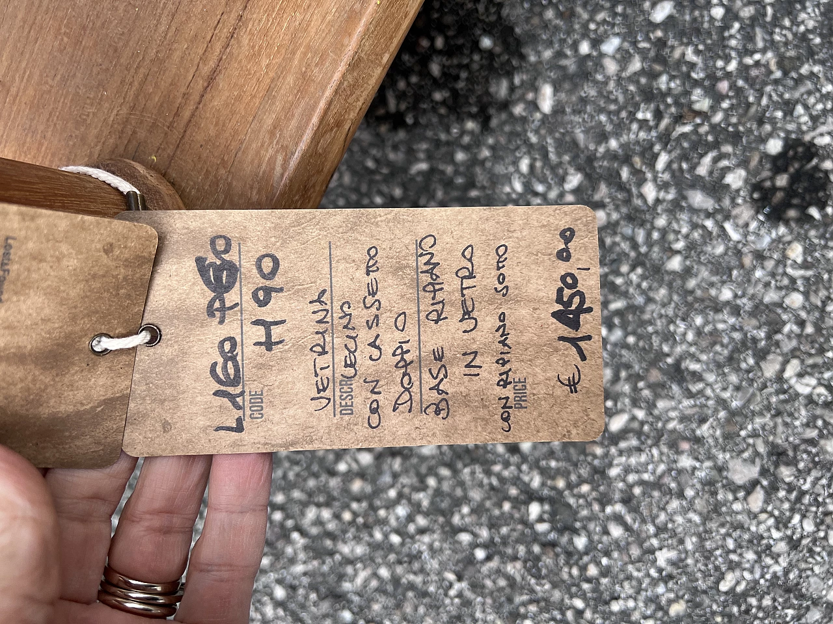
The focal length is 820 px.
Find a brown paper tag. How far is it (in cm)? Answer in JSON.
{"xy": [368, 329], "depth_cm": 21.1}
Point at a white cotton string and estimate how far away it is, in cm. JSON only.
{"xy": [104, 178], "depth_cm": 20.7}
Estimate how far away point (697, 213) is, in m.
0.28
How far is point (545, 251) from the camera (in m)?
0.21
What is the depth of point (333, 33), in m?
0.21
